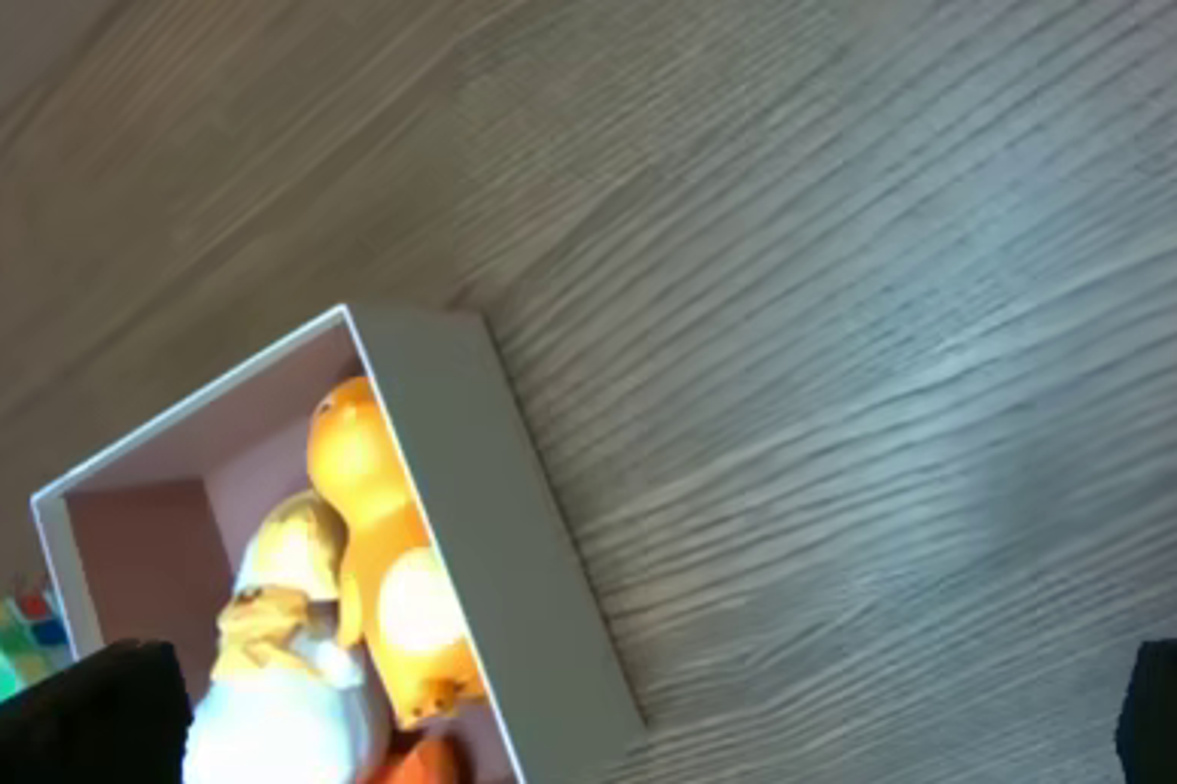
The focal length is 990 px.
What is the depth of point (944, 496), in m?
0.360
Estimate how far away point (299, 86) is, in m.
0.492
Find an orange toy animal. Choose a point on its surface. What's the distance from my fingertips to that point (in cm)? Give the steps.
Where the fingertips would meet: pixel (637, 698), depth ≈ 9.5 cm
Orange toy animal: pixel (399, 615), depth ≈ 36.8 cm
Ahead = object depth − fingertip depth = 36.8 − 9.5 = 27.3 cm
Right of the fingertips ≈ -8.9 cm
Down from the fingertips ≈ 6.9 cm
Total distance = √(ahead² + right² + down²) = √(27.3² + (-8.9)² + 6.9²) = 29.5 cm
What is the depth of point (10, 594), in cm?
56.8
